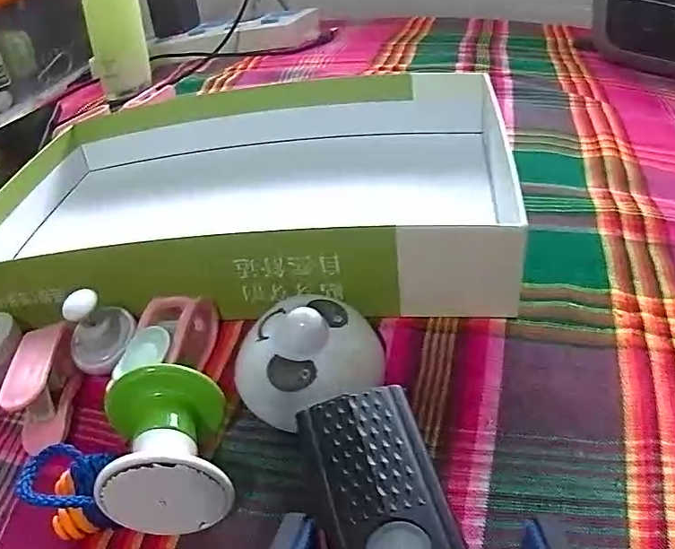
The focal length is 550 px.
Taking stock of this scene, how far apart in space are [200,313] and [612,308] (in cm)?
13.4

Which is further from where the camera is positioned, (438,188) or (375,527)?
(438,188)

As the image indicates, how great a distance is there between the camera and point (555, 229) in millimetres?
208

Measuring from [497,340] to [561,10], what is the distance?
575mm

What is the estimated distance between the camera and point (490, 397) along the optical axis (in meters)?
0.15

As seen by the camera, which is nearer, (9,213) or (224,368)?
(224,368)

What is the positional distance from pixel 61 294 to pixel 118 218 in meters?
0.08

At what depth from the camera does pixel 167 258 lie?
169 millimetres

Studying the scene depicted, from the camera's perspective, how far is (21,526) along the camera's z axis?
134 millimetres

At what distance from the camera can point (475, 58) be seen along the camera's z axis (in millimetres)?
409

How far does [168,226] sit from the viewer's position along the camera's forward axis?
246 mm

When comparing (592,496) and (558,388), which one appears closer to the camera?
(592,496)

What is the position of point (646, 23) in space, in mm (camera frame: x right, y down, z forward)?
(232, -216, 361)

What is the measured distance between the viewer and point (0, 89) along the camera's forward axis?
1.943 ft

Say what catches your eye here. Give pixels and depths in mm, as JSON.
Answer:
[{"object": "round panda toy", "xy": [307, 350], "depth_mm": 144}, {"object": "green-and-white spool", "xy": [160, 444], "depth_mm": 117}]

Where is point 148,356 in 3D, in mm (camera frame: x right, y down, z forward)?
(-54, 21, 149)

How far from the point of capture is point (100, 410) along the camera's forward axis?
0.17 metres
